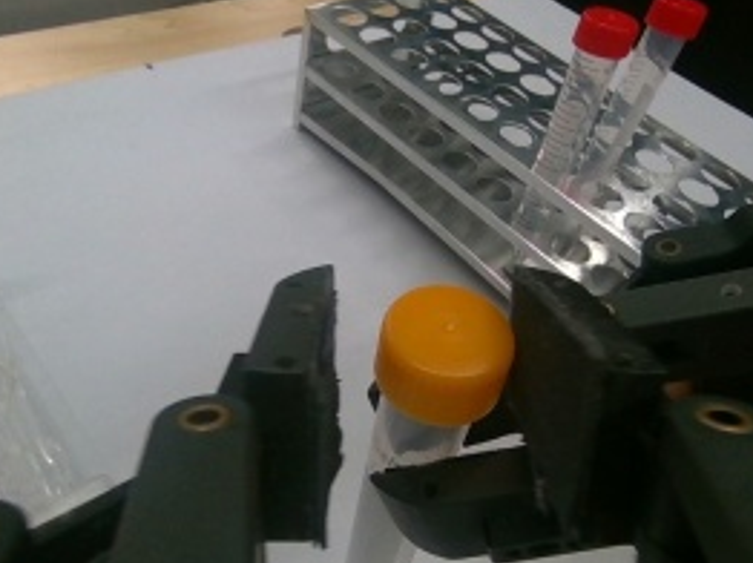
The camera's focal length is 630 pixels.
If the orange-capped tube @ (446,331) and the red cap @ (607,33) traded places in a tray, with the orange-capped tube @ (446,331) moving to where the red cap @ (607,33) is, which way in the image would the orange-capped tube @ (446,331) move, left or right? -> right
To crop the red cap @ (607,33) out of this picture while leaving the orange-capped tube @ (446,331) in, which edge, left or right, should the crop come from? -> right
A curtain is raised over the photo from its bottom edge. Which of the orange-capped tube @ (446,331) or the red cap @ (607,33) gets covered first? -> the orange-capped tube
